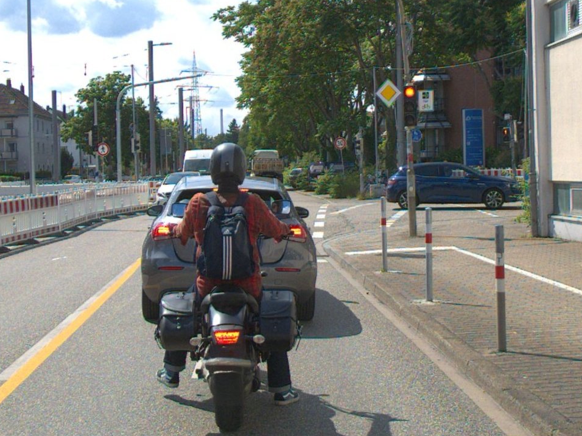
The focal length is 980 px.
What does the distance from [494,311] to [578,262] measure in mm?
4560

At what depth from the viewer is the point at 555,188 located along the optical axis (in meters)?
18.9

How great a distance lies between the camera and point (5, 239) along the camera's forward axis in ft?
68.9

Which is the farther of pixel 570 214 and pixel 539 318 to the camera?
pixel 570 214

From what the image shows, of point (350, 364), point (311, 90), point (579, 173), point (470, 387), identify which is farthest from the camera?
point (311, 90)

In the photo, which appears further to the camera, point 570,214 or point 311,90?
point 311,90

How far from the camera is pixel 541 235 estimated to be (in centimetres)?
1908

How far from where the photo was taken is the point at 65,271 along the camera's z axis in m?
15.8

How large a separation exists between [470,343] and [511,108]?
134ft

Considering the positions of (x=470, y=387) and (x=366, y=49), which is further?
(x=366, y=49)

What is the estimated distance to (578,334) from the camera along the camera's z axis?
8.37 m

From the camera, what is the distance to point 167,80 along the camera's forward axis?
45732mm

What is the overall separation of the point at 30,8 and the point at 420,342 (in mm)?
22792

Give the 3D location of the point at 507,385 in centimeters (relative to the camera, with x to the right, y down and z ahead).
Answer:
(150, 110, 691)

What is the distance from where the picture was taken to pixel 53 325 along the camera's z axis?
9.71 meters

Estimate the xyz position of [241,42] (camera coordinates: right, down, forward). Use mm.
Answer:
(-3450, -11617, 67935)

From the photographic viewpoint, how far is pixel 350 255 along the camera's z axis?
16866 mm

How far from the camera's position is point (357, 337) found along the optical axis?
359 inches

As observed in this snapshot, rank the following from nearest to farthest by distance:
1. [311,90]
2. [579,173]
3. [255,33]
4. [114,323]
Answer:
[114,323] → [579,173] → [255,33] → [311,90]

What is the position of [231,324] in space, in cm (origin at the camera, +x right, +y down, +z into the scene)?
(-33, 57, 557)

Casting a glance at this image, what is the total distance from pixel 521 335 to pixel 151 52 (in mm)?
50092

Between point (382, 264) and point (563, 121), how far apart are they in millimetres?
5303

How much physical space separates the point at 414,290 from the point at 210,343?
20.6 feet
